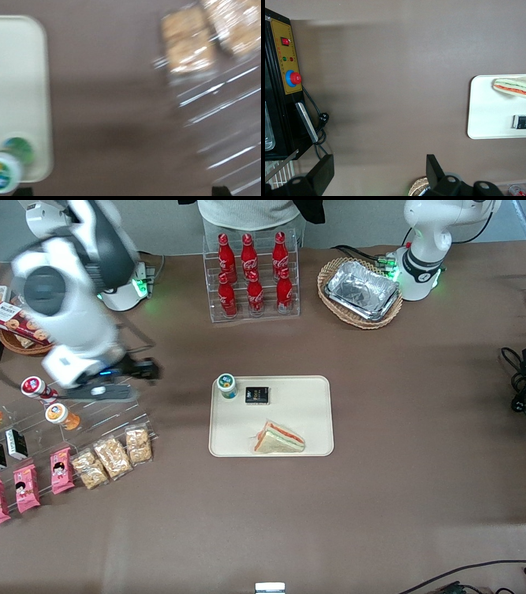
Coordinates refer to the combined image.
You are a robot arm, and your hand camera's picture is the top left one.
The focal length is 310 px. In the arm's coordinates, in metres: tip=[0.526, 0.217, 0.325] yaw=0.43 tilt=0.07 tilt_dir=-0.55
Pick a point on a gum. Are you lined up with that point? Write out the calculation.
Gum: at (0, 171)
Spot straight below the gripper: (131, 80)
Offset right in the image ≈ -0.182 m
Offset up in the image ≈ -0.107 m
Image right, in the arm's axes = (cos(yaw), sin(yaw)) = (cos(0.43), sin(0.43)) = (0.909, 0.417)
Image up, in the arm's axes = (-sin(yaw), cos(yaw)) = (-0.417, 0.909)
Move = offset right × image right + offset up × image up = -0.182 × (0.909, 0.417) + (-0.107) × (-0.417, 0.909) = (-0.121, -0.173) m
Target = tip + move = (0.526, 0.217) + (-0.121, -0.173) = (0.405, 0.044) m
Distance to move = √((-0.121)² + (-0.173)²) = 0.211 m
Lined up (within 0.02 m)? 0.211 ≥ 0.02, so no
